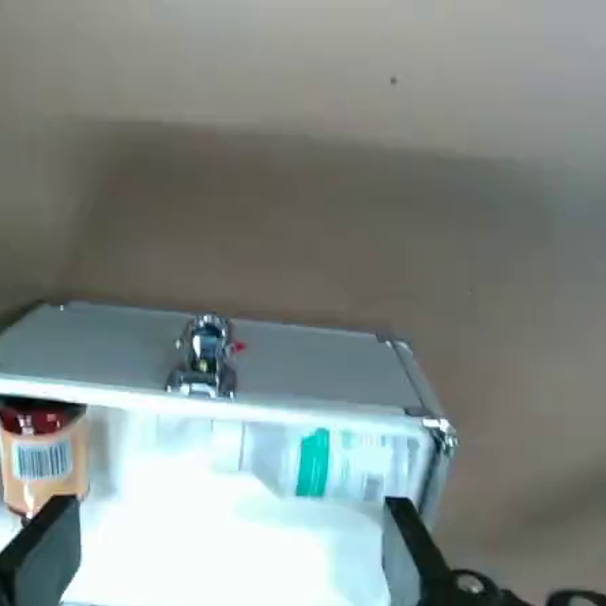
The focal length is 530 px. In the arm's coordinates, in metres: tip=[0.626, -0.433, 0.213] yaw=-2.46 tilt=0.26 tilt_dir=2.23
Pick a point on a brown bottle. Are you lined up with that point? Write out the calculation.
Brown bottle: at (44, 432)
Spot straight below the gripper: (256, 289)
Offset right in the image ~ -0.102 m
Offset up in the image ~ -0.036 m
Image right, in the arm's axes = (cos(yaw), sin(yaw)) = (cos(-2.46), sin(-2.46)) = (-0.777, -0.630)
Image up, in the arm's axes = (-sin(yaw), cos(yaw)) = (0.630, -0.777)
Move = offset right * image right + offset up * image up = -0.102 * (-0.777, -0.630) + (-0.036) * (0.630, -0.777) = (0.057, 0.092) m
New position = tip + move = (0.626, -0.433) + (0.057, 0.092) = (0.683, -0.341) m
Distance to move = sqrt(0.057**2 + 0.092**2) = 0.108 m
Lined up (within 0.02 m)? 0.108 >= 0.02, so no
